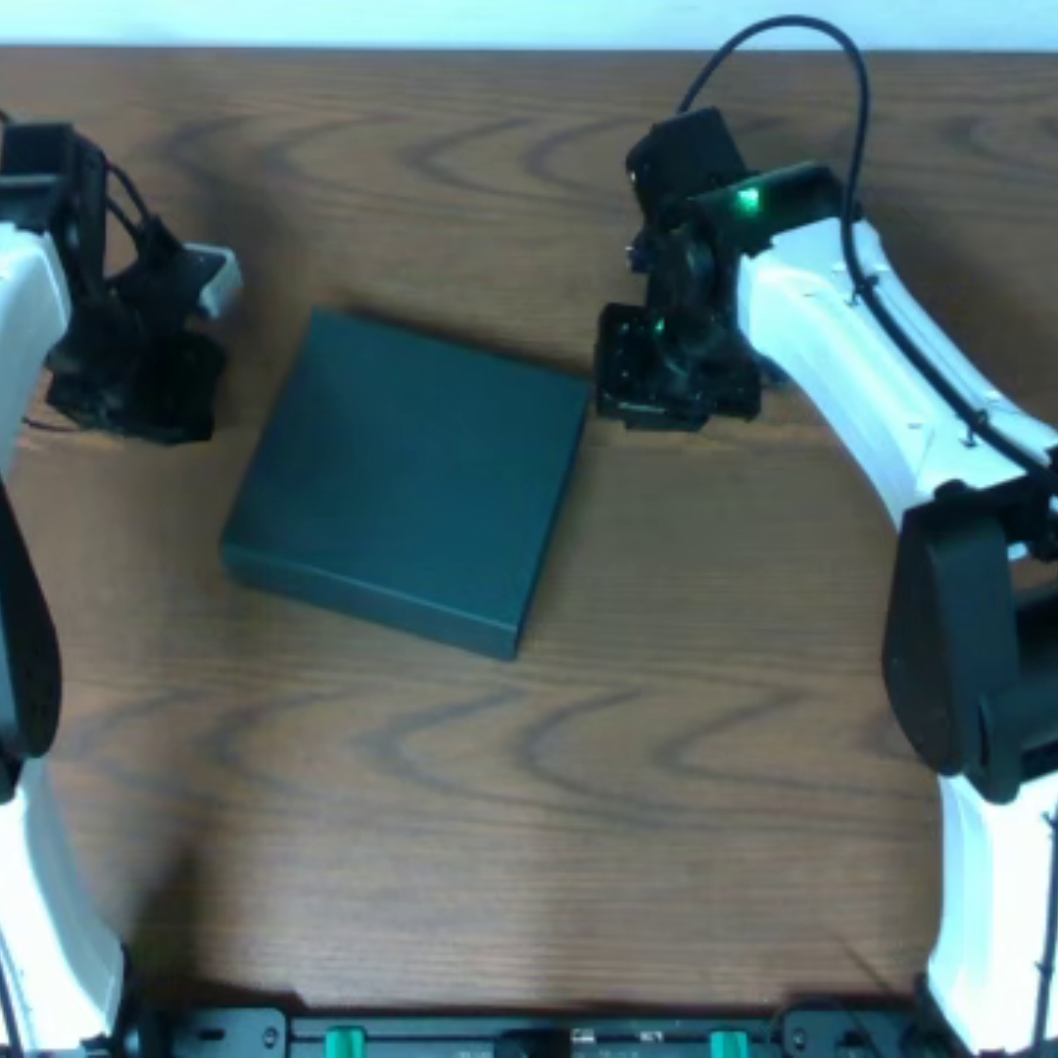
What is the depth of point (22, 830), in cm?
57.3
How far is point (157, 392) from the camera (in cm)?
80.6
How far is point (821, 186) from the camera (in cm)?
65.2
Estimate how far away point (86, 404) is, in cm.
82.4
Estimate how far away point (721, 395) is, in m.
0.821
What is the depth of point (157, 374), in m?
0.800
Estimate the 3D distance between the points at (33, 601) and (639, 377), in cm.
40.2
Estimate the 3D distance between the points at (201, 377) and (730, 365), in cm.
31.2
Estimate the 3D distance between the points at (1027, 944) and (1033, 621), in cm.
17.7
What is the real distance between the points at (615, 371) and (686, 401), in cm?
4.6
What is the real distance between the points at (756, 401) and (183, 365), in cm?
35.0
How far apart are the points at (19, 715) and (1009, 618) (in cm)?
38.1
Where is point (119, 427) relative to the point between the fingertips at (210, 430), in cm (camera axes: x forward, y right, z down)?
-8.8, -3.7, 0.5
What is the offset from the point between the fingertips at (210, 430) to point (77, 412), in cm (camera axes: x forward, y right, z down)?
-7.9, -6.5, -0.5
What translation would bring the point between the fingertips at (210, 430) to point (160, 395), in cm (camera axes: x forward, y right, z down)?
-10.1, -0.8, -1.4
